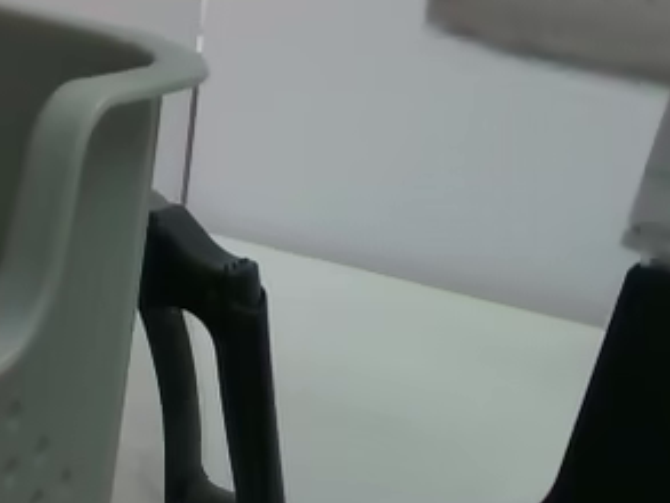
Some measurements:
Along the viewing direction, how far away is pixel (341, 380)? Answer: 26.6 in.
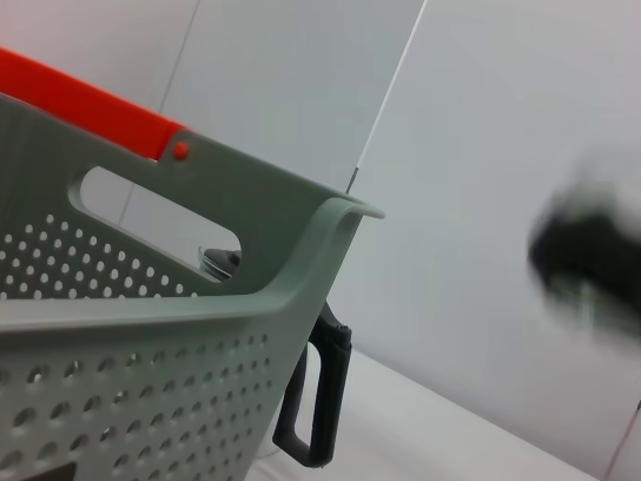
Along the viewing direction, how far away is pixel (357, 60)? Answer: 31.4 in.
